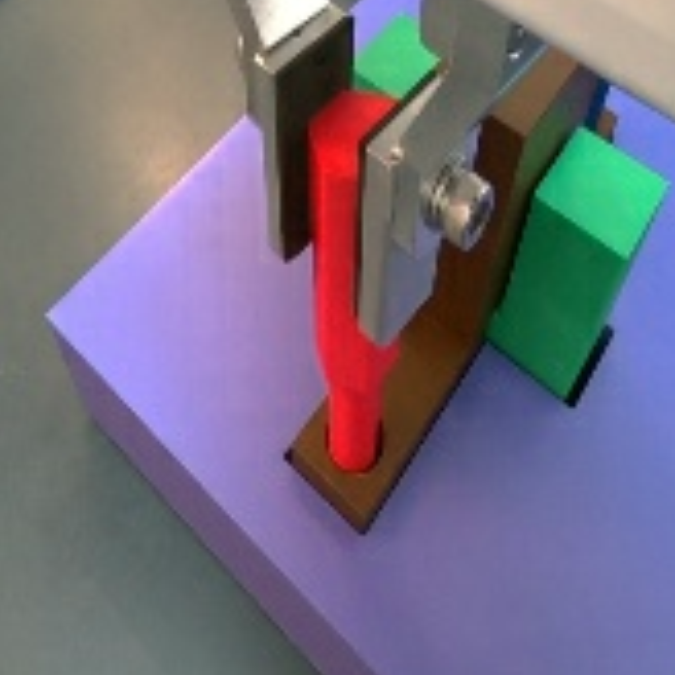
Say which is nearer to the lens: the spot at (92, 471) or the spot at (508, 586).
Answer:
spot at (508, 586)
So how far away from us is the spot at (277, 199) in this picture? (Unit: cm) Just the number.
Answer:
15.0
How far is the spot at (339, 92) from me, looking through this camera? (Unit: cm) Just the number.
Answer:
15.1
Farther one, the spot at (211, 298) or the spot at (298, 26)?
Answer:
spot at (211, 298)
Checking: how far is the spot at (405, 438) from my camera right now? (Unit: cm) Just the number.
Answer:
20.7
